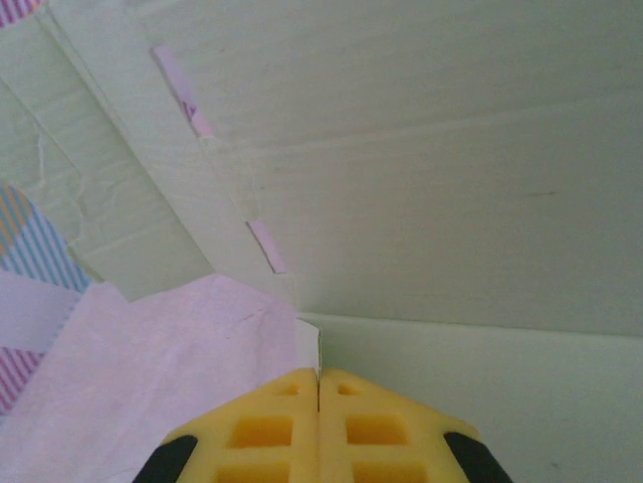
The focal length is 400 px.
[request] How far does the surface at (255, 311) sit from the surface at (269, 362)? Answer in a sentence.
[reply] My estimate is 3.9 centimeters.
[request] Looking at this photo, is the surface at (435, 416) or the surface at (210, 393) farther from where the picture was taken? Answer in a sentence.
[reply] The surface at (210, 393) is further away.
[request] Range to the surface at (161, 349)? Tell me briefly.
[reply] Close to 32.1 centimeters.
